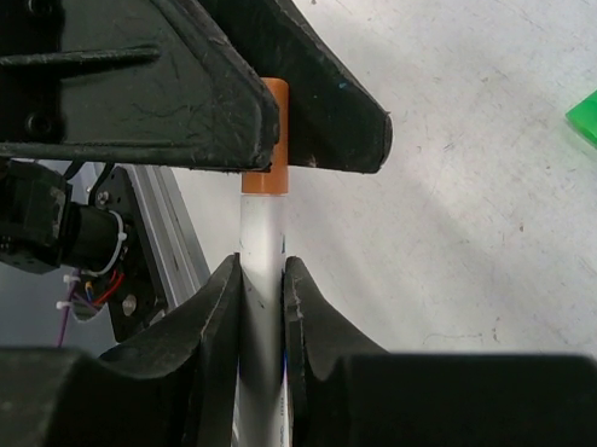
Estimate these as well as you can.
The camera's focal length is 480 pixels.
From the camera's viewpoint, the farther of the spot at 312,186 and the spot at 446,340 is the spot at 312,186.
Measured from the camera, the farther of the spot at 455,40 and the spot at 27,337 is the spot at 27,337.
As for the spot at 371,87 and the spot at 451,325, the farther away is the spot at 371,87.
In this image, the depth of the spot at 419,90 is roughly thirty-one centimetres.
distance from the spot at 419,90 to the spot at 451,325 is roughly fifteen centimetres
